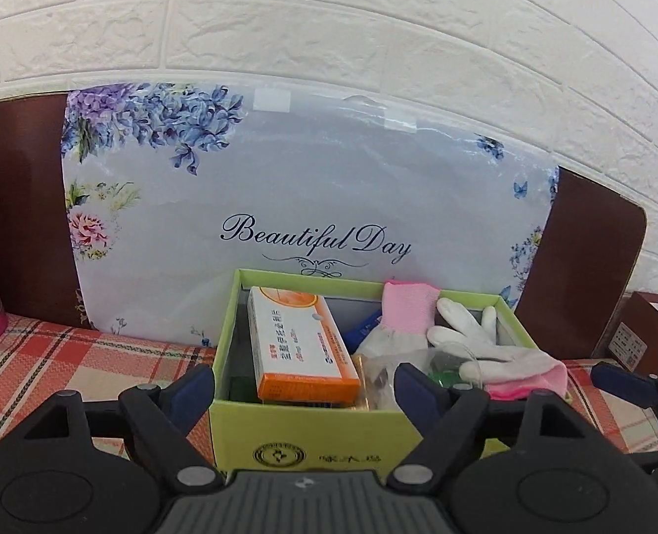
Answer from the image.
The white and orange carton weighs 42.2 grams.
Question: What's the z-distance of point 405,68 from the camera?
Answer: Maybe 0.290 meters.

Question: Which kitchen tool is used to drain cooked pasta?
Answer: A colander

Question: Hey, which is nearer the camera, the green box @ 294,439 or point 218,528?
Answer: It's point 218,528.

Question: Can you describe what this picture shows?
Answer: A robot gripper faces an open green box holding a small white and orange carton, gloves and other items, on a plaid cloth in front of a floral sheet and a white brick-patterned wall.

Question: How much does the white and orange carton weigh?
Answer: 42.2 grams

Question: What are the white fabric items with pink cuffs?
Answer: Gloves

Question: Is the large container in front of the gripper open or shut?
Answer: Open

